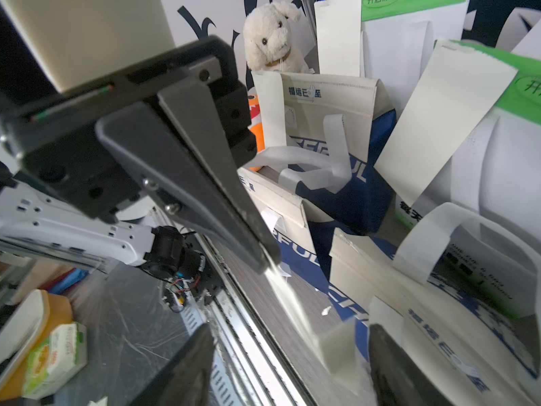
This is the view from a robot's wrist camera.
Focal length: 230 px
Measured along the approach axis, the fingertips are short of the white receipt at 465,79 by 15.2 centimetres.
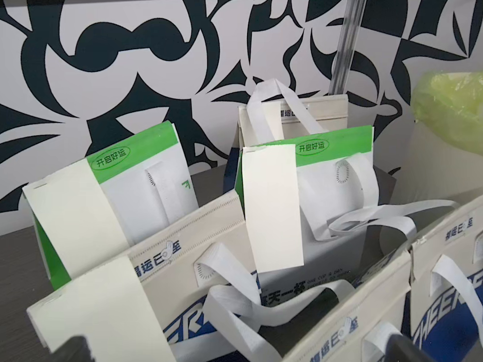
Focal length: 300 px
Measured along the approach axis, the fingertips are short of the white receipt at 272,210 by 24.0 centimetres.
